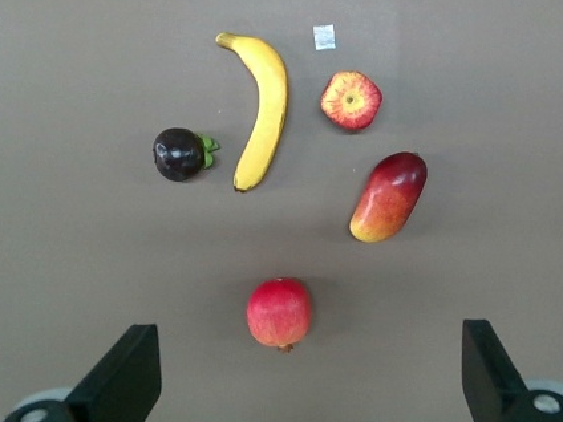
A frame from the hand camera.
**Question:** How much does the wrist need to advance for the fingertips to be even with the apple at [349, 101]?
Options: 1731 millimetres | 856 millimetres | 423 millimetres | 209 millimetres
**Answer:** 423 millimetres

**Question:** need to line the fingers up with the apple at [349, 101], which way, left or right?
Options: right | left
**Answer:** right

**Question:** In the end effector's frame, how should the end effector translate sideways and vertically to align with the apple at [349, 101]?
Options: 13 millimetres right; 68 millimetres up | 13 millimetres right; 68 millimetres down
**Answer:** 13 millimetres right; 68 millimetres up

